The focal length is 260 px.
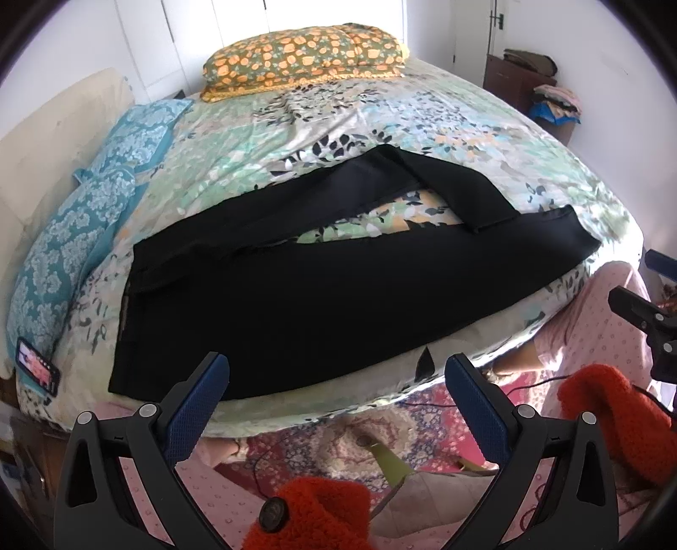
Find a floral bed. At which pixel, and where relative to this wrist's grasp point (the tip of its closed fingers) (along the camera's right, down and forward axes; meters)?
[381, 110], offset (0.147, -0.578, 0.573)

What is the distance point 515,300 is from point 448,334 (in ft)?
0.410

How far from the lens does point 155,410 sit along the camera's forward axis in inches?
2.51

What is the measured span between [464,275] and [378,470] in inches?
22.68

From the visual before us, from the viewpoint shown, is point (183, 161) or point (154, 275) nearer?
point (154, 275)

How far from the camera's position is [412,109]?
2.290ft

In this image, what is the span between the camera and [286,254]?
0.403 metres

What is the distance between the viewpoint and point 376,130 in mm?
627

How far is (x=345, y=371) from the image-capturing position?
0.300 metres

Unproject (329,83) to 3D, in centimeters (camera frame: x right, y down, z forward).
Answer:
(-2.6, -85.8, 91.3)

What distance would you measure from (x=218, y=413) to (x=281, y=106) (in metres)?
1.007

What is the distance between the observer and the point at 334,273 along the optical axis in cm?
37.4

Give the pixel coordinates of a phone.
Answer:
(37, 372)

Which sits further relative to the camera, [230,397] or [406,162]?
[406,162]

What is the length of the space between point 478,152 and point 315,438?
88.8 centimetres

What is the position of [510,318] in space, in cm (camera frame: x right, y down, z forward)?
(25.2, 5.6, 31.4)

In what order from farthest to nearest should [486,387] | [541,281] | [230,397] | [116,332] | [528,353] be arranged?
[528,353] → [116,332] → [541,281] → [230,397] → [486,387]

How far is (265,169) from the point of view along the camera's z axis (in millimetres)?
585

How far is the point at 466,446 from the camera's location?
22.52 inches
